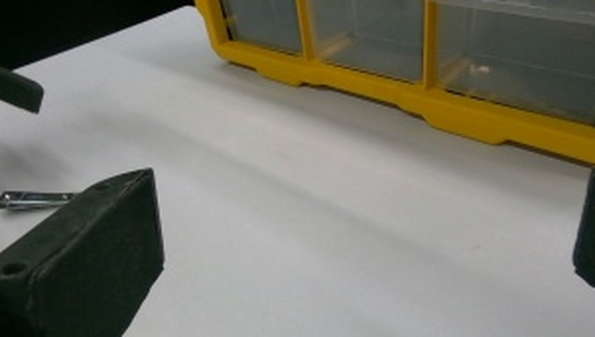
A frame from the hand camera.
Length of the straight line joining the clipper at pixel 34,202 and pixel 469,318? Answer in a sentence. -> I get 289 mm.
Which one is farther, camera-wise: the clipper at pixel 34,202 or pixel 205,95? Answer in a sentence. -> I think pixel 205,95.
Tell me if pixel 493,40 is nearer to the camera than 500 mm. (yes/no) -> Yes
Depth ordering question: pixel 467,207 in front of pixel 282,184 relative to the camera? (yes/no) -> Yes
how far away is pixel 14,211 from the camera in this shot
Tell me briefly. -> Close to 319 mm.
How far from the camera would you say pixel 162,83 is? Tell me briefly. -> 462 mm or so.
